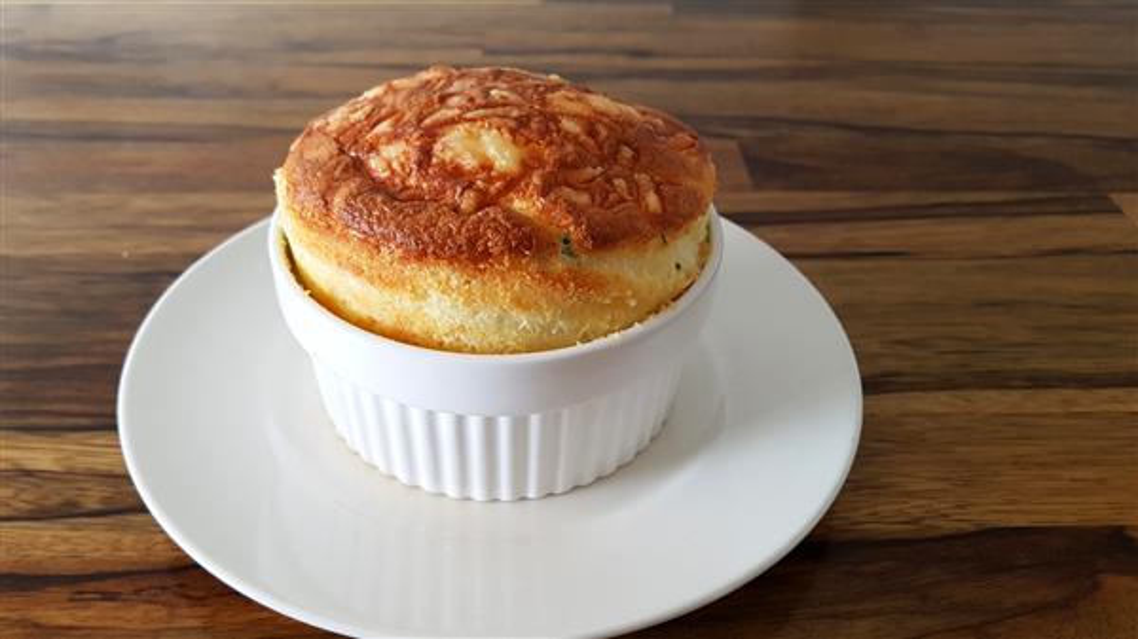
[request] Along whichever side is longest, how long is the risen soufflé dome?
[reply] 91 mm
[request] From this vantage point, how far off is the risen soufflé dome?
[reply] 342 mm
[request] depth from camera for the white ramekin
[reply] 347 mm
